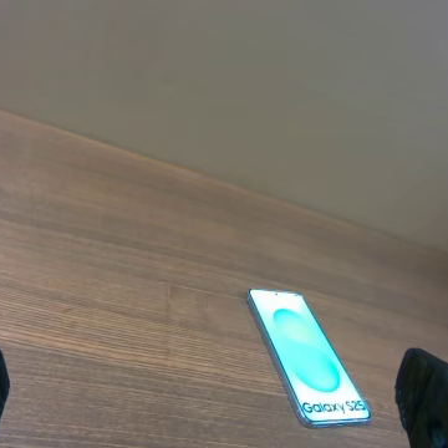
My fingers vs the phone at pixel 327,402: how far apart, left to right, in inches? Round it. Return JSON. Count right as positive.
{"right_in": 4}

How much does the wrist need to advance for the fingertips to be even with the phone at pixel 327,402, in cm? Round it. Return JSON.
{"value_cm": 16}

